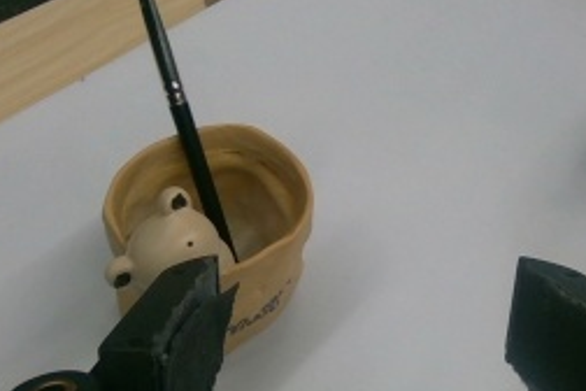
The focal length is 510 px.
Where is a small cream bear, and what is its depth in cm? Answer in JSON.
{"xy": [173, 238], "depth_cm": 14.7}
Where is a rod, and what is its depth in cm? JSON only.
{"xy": [180, 112], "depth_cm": 18.8}
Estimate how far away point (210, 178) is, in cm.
20.2
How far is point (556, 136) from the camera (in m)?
0.341
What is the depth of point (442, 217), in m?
0.295
